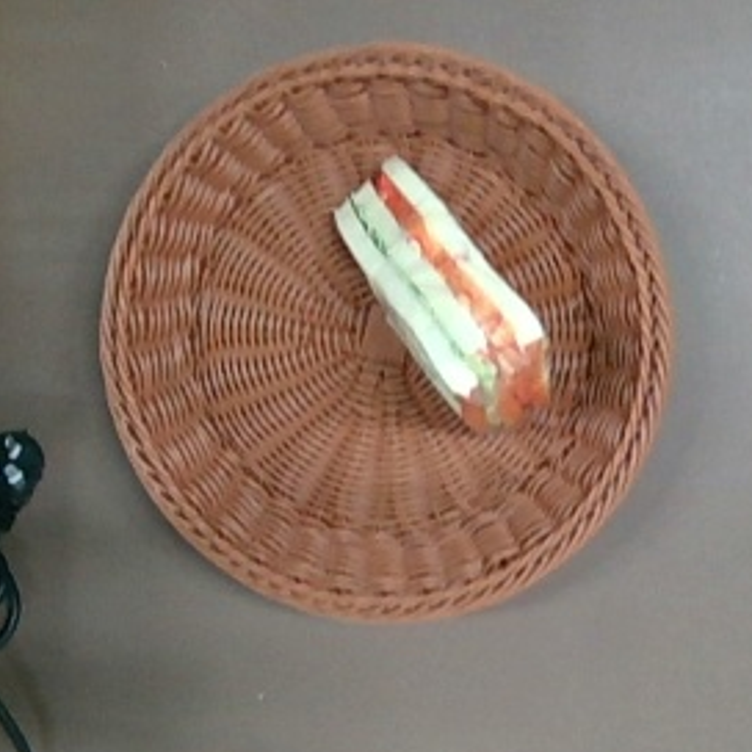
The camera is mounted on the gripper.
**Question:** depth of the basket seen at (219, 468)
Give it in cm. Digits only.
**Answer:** 58.3

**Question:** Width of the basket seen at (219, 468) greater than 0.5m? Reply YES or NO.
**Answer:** NO

